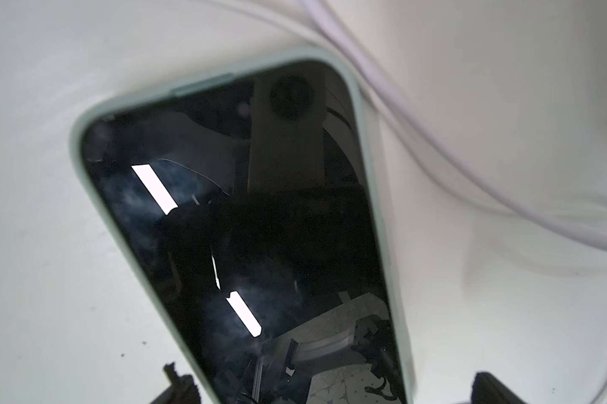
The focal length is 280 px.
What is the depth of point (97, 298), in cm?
9.4
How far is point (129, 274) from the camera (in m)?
0.093
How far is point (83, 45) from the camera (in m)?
0.071
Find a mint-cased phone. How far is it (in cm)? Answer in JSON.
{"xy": [242, 254], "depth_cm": 9.3}
